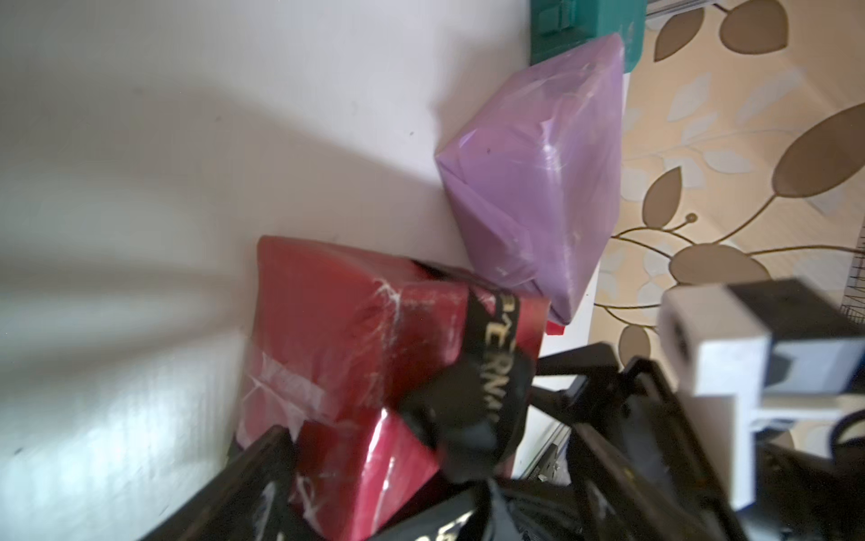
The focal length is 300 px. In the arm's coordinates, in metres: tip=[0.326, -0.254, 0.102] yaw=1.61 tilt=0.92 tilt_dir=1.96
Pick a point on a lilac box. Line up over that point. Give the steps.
Lilac box: at (528, 177)
Going straight down, the gripper lands at: (416, 431)
Error right in the image ≈ 0.097 m
Error up in the image ≈ 0.081 m
Image right, in the arm's axes = (cos(yaw), sin(yaw)) = (cos(1.61), sin(1.61)) = (-0.039, 0.999)
Image up, in the arm's axes = (-sin(yaw), cos(yaw)) = (-0.999, -0.039)
Move = error right × image right + error up × image up = 0.097 × (-0.039, 0.999) + 0.081 × (-0.999, -0.039) = (-0.085, 0.094) m
Goal = tip + move = (0.326, -0.254) + (-0.085, 0.094) = (0.241, -0.160) m
Length of the move = √((-0.085)² + 0.094²) = 0.127 m
Lined up to begin with (within 0.02 m)? 0.127 ≥ 0.02, so no
